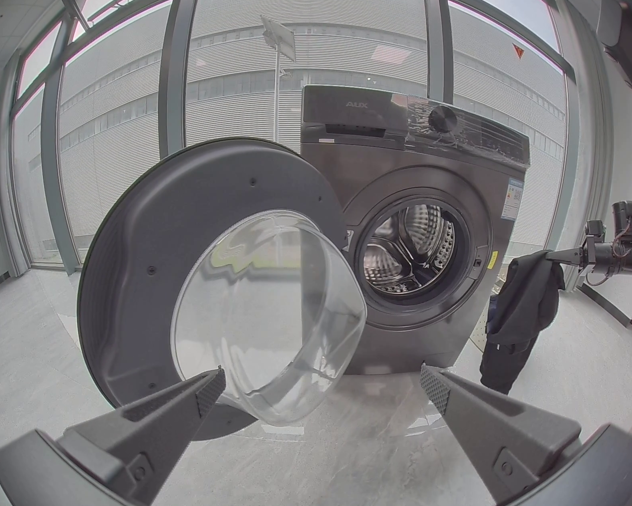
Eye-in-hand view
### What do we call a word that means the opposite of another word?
A word that means the opposite of another is called an antonym.

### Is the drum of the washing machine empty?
Yes, the drum looks empty.

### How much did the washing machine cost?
Can't tell from the photo.

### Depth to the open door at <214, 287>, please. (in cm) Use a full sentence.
From the look of it, the open door at <214, 287> is 19.6 centimeters from the camera.

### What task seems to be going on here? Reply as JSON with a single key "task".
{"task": "loading a dark garment into a washing machine"}

